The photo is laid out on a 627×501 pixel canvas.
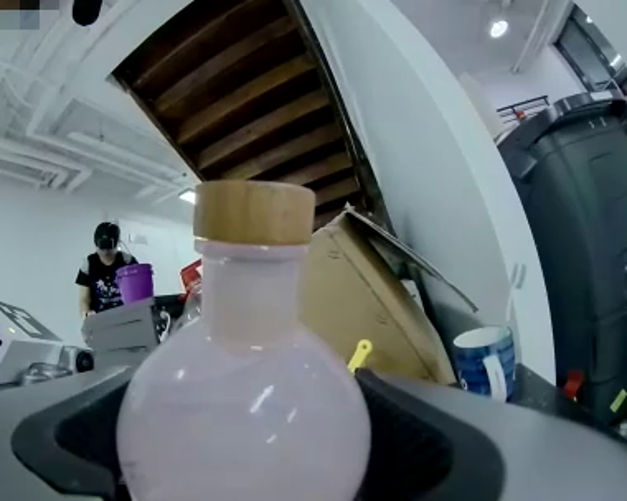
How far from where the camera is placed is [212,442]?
2.25 inches

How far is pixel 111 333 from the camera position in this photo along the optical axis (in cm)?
72.3

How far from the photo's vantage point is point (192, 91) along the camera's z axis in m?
1.40

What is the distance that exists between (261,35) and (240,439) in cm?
188.5

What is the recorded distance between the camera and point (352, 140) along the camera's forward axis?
6.121ft

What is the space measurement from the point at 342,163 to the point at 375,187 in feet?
1.59

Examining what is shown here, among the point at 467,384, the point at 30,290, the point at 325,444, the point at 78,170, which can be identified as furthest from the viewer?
the point at 78,170

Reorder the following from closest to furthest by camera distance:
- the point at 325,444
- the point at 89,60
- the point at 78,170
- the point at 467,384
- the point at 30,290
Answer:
the point at 325,444 < the point at 467,384 < the point at 89,60 < the point at 30,290 < the point at 78,170

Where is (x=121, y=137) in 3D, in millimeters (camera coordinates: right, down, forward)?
(-1658, -1038, 1669)

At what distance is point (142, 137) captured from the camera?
1800 millimetres

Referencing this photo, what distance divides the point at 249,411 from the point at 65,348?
158mm

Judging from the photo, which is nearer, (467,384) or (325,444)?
(325,444)

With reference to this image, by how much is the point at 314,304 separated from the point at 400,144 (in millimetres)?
1013

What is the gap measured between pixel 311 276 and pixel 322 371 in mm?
311

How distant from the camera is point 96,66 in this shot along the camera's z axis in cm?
93.4

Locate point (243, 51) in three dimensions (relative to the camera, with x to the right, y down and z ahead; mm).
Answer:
(-384, -1281, 1297)

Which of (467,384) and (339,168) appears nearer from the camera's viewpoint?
(467,384)

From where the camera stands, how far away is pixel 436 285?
129.4cm

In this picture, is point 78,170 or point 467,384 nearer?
point 467,384

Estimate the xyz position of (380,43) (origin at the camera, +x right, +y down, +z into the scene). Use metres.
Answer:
(0.268, -0.709, 0.735)

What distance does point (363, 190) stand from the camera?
2273 millimetres

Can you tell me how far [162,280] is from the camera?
8.645 feet

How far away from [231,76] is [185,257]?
2.50m
